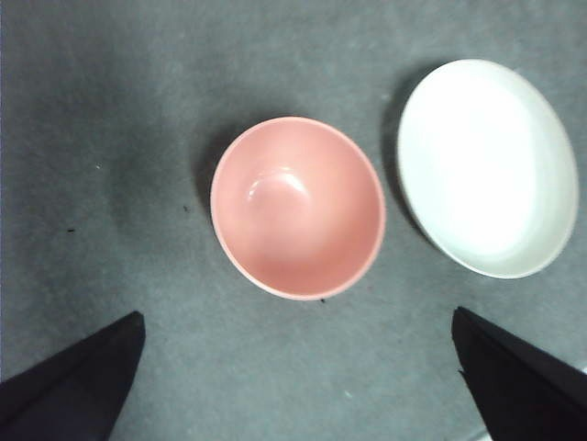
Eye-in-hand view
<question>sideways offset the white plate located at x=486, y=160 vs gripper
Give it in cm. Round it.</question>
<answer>About 18 cm to the right, I think.</answer>
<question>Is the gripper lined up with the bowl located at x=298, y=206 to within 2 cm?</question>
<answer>No</answer>
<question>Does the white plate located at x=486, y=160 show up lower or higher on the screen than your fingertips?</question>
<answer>In the image, the white plate located at x=486, y=160 appears higher than the fingertips.</answer>
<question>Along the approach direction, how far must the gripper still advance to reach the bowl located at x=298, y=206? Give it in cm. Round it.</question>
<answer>21 cm forward.</answer>
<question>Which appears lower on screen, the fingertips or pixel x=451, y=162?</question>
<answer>The fingertips are lower in the frame.</answer>
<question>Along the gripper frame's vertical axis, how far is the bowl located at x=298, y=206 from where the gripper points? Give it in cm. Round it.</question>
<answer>You'd move 3 cm down.</answer>
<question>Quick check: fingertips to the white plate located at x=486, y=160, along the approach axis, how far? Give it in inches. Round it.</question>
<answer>Approx. 12 in.</answer>
